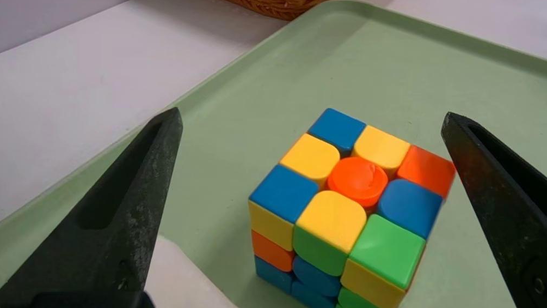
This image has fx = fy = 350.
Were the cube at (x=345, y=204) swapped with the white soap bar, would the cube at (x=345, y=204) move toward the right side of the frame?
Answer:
No.
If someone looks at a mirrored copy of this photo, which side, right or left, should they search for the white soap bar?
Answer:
Right.
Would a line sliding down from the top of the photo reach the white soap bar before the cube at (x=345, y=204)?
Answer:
No.
